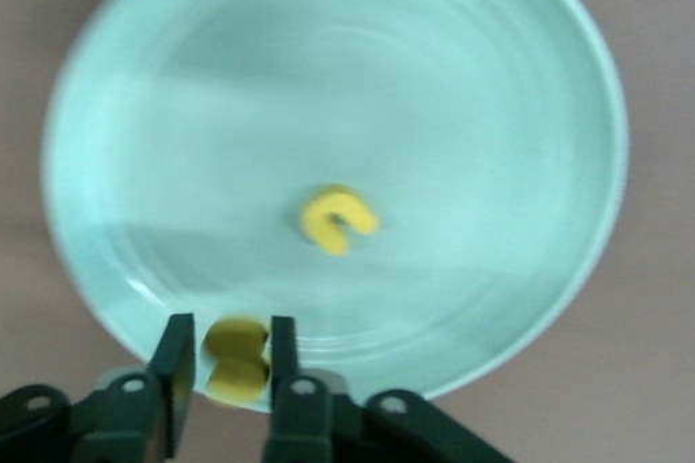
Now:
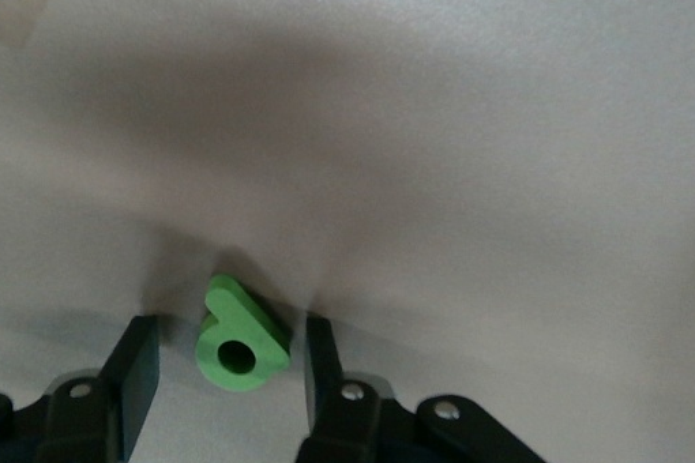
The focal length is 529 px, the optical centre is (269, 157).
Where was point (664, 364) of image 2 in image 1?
[33, 234]
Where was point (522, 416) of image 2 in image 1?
out of view
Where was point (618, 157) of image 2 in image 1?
out of view
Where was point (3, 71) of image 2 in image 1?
out of view
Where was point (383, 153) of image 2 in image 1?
out of view
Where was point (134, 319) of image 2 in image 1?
on the gripper
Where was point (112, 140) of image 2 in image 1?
out of view
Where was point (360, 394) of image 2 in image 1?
on the gripper
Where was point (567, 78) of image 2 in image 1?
out of view
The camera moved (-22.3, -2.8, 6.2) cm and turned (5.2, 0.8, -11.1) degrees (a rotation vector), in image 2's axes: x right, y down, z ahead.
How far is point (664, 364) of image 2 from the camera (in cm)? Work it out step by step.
In image 1: (33, 234)
Lens distortion: small
Without the rotation = (33, 234) rotated by (-5.2, -0.8, 11.1) degrees = (6, 235)
Disparity in x = 6 - 664 = -658 px
Pixels from centre = 6 - 269 = -263 px
Depth = (focal length · move right - pixels from centre · move ahead) / disparity = (529 · (-22.3) - (-263) · 6.2) / (-658) = (-11796.7 - (-1630.6)) / (-658) = -10166.1 / (-658) = 15.5 cm
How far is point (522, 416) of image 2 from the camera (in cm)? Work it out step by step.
In image 1: out of view, so can't triangulate
Depth ≈ 16.1 cm
